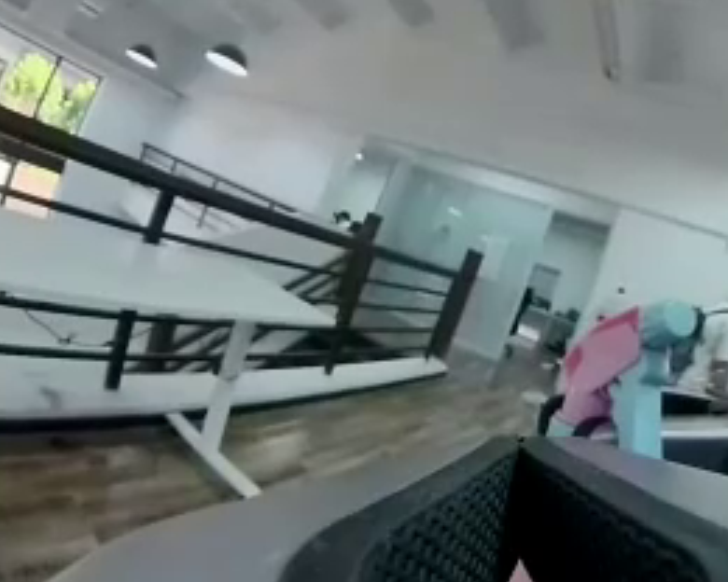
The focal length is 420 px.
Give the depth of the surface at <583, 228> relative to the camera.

5.57 meters.

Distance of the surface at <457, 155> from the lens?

4.57 meters.

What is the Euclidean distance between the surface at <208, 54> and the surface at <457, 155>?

3.38 meters.

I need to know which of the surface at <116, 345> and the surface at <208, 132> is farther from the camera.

The surface at <208, 132>.

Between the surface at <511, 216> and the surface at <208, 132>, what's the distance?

5.41 meters.

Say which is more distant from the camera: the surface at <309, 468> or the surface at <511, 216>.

The surface at <511, 216>.

